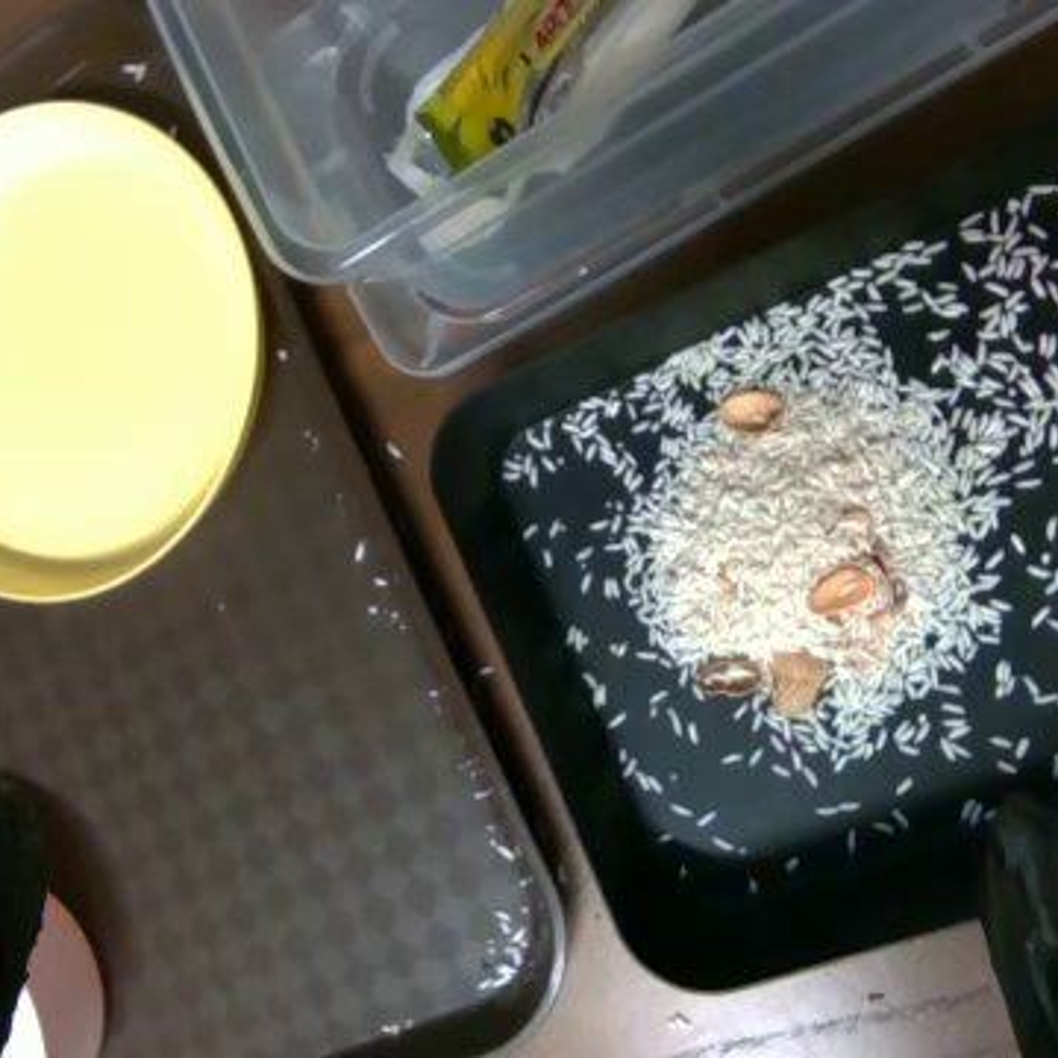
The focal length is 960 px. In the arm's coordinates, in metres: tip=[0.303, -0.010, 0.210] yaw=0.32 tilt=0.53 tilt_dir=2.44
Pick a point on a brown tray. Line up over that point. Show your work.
Brown tray: at (304, 883)
Where the gripper would land: (701, 647)
Gap right in the image: about -0.141 m
Gap up in the image: about -0.091 m
Image right, in the arm's axes = (cos(yaw), sin(yaw)) = (cos(0.32), sin(0.32)) = (0.949, 0.315)
Image up, in the arm's axes = (-sin(yaw), cos(yaw)) = (-0.315, 0.949)
Move = gap right * image right + gap up * image up = -0.141 * (0.949, 0.315) + (-0.091) * (-0.315, 0.949) = (-0.105, -0.131) m
Goal = tip + move = (0.303, -0.010) + (-0.105, -0.131) = (0.198, -0.141) m
Length of the move = sqrt((-0.105)^2 + (-0.131)^2) = 0.168 m
Lined up already (within 0.02 m)? 0.168 >= 0.02, so no
